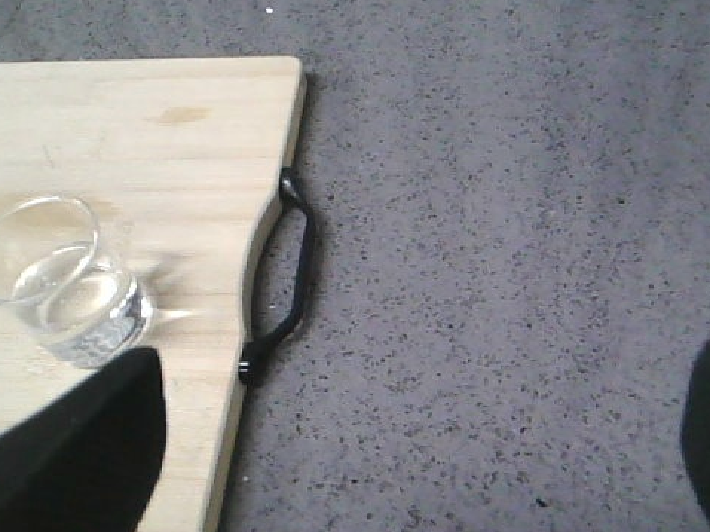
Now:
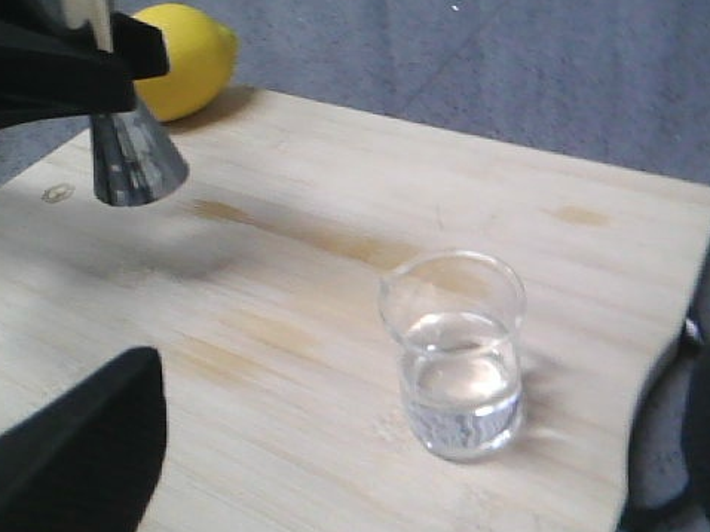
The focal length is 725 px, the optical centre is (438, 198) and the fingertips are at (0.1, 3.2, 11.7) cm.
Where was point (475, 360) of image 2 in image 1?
[89, 282]
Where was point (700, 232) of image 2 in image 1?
[285, 100]
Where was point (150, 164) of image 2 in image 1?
out of view
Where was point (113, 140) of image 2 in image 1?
out of view
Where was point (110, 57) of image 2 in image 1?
out of view
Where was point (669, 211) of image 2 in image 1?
[258, 89]
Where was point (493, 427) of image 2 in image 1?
[125, 327]
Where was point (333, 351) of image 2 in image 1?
out of view
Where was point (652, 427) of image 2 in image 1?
[271, 272]
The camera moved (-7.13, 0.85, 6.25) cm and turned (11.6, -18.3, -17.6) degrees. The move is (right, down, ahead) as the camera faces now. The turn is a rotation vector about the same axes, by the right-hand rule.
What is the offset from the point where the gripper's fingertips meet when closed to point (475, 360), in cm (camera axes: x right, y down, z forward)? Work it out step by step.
Same point in image 1: (89, 282)
Lens distortion: small
Without the rotation = (89, 282) rotated by (-11.6, 18.3, 17.6) degrees = (306, 349)
Shift in x = 306 - 475 = -169 px
Pixels from centre = 306 - 438 = -132 px
Depth = (focal length * move right - pixels from centre * move ahead) / shift = (725 * (-7.13) - (-132) * 6.25) / (-169) = (-5169.25 - (-825)) / (-169) = -4344.25 / (-169) = 25.7 cm
Right of the camera = (x - centre x) * depth / focal length = (475 - 438) * 25.7 / 725 = 1.3 cm
Down from the camera = (y - centre y) * depth / focal length = (360 - 198) * 25.7 / 725 = 5.7 cm
From the fingertips = (right, down, depth) - fingertips = (1.3, 5.7, 25.7) - (0.1, 3.2, 11.7) = (1.2, 2.5, 14.0) cm
Would the fingertips close on that exact spot? no
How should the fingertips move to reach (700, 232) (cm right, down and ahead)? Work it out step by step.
Same point in image 1: (285, 100)
Lens distortion: small
Without the rotation = (285, 100) rotated by (-11.6, 18.3, 17.6) degrees = (530, 241)
Shift in x = 530 - 700 = -170 px
Pixels from centre = 530 - 438 = 92 px
Depth = (focal length * move right - pixels from centre * move ahead) / shift = (725 * (-7.13) - 92 * 6.25) / (-170) = (-5169.25 - 575) / (-170) = -5744.25 / (-170) = 33.8 cm
Right of the camera = (x - centre x) * depth / focal length = (700 - 438) * 33.8 / 725 = 12.2 cm
Down from the camera = (y - centre y) * depth / focal length = (232 - 198) * 33.8 / 725 = 1.6 cm
From the fingertips = (right, down, depth) - fingertips = (12.2, 1.6, 33.8) - (0.1, 3.2, 11.7) = (12.1, -1.6, 22.1) cm
Would the fingertips close on that exact spot? no
